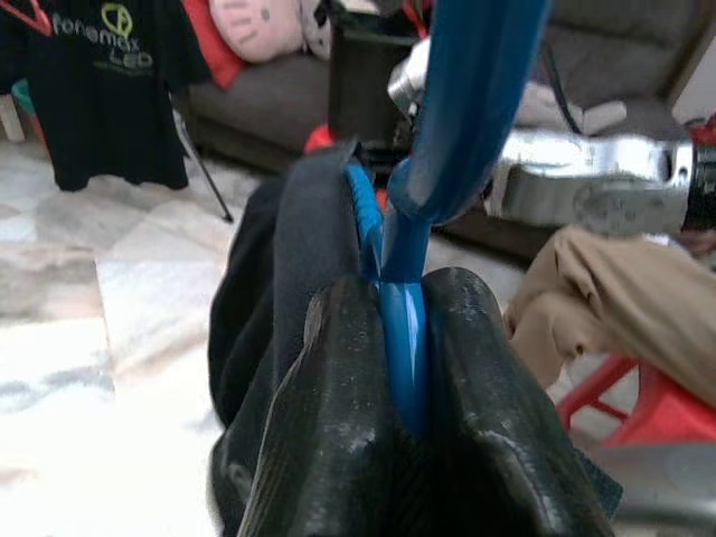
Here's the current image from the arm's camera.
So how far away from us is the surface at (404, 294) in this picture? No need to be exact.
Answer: approx. 3 inches
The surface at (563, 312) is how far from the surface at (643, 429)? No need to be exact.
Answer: approx. 8 inches
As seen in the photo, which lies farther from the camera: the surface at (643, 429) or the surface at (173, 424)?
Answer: the surface at (173, 424)
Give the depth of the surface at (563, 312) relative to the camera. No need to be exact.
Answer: approx. 30 inches
